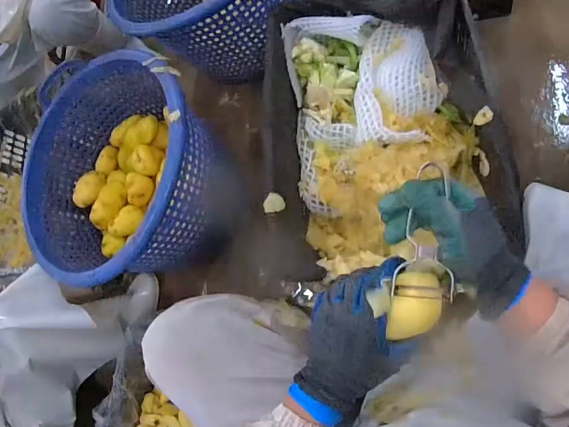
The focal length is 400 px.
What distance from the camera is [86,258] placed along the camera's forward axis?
0.786 meters

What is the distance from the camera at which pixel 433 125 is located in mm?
627

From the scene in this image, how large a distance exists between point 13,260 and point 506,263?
1.025 m

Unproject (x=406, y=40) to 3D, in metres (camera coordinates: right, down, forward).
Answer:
(0.195, -0.288, 0.600)

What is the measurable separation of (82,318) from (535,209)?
2.652 ft

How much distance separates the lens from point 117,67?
808mm

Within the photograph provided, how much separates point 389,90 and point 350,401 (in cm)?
46.3

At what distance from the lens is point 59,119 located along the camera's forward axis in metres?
0.784

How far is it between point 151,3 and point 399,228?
888 mm

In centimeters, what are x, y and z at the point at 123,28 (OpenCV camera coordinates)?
(-35.7, -39.3, 75.0)

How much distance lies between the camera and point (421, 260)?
1.095 feet

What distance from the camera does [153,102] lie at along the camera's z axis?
0.900 m

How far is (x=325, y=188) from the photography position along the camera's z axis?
69.7cm

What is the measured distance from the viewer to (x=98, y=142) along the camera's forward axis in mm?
887

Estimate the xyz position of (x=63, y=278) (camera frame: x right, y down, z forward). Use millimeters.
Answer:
(-412, 117, 656)

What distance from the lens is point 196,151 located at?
2.334ft
